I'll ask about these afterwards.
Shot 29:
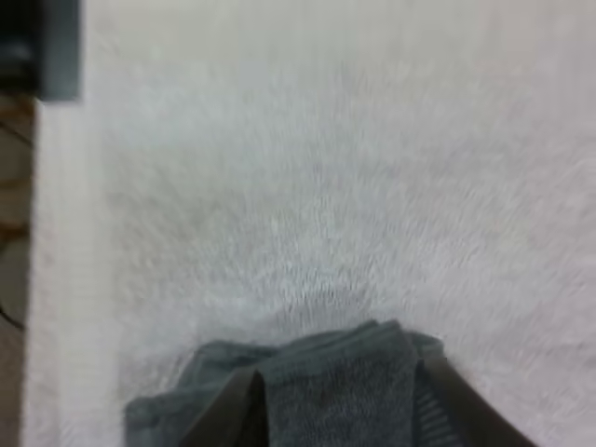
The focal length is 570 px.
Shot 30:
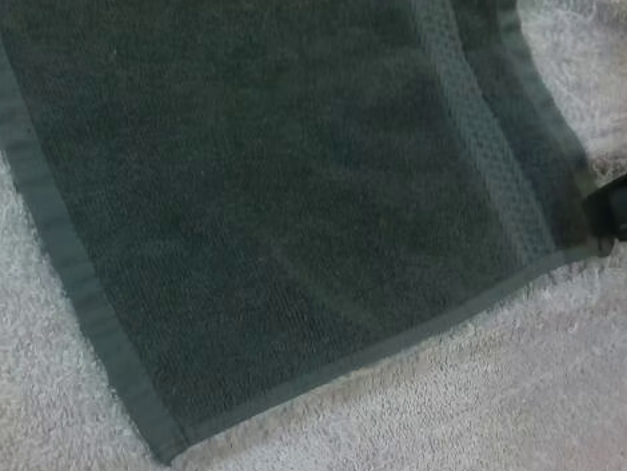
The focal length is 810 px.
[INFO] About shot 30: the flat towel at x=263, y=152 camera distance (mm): 336
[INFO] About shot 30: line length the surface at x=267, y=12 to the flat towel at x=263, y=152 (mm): 62
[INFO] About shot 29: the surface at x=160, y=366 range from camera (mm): 287
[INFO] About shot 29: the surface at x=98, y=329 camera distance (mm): 291
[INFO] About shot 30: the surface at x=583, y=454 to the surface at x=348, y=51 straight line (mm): 209
